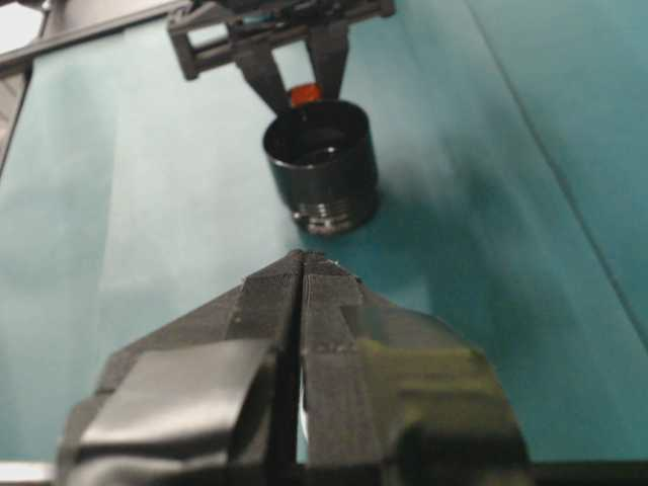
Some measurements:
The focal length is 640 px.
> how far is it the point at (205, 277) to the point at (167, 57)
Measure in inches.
12.4 inches
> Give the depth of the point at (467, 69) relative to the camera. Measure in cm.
53.0 centimeters
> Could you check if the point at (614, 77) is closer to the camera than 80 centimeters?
yes
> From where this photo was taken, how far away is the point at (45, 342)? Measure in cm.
45.1 centimeters
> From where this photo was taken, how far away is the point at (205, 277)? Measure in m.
0.453 meters
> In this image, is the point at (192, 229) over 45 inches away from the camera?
no
